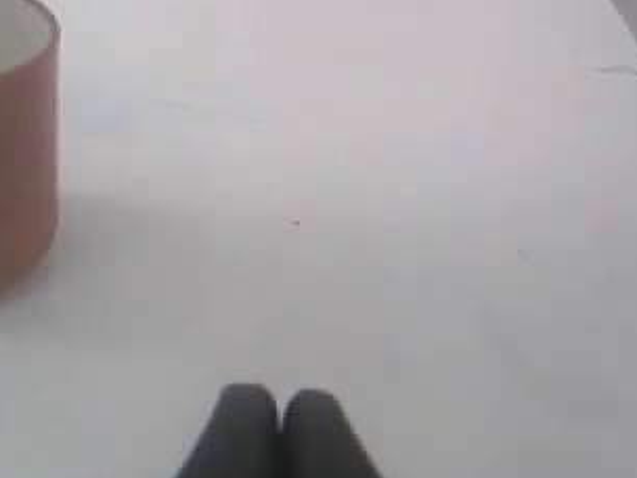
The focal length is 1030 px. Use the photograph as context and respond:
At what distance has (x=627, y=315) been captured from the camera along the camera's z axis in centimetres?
42.8

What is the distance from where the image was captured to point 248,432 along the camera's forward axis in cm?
10.3

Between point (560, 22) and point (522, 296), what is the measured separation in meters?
0.297

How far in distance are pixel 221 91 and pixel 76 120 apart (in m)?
0.080

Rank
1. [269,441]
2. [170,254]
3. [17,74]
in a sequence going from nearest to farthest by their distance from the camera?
1. [269,441]
2. [17,74]
3. [170,254]

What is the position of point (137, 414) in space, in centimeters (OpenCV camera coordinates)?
(-5.9, 5.7, 34.0)

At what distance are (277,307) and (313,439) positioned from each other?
0.292m

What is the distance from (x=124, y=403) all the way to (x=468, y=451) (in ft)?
0.379

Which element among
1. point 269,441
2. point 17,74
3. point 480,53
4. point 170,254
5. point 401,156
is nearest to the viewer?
point 269,441

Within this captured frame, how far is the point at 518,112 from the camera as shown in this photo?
1.819 ft

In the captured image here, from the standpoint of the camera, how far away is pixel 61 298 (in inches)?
14.86

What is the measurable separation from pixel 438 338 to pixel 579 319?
0.208 feet

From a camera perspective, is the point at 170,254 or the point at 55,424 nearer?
the point at 55,424

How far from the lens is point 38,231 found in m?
0.373

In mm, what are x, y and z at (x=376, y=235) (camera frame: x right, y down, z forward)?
(25, -1, 443)

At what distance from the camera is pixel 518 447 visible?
1.173 feet

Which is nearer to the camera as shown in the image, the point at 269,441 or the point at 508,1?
the point at 269,441

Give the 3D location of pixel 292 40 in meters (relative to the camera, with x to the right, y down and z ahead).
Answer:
(-0.015, -0.112, 0.580)

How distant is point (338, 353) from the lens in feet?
1.244

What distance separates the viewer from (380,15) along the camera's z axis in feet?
2.060

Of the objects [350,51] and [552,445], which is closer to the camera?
[552,445]

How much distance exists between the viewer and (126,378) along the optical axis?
35.2cm

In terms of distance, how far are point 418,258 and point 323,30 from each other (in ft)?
0.693
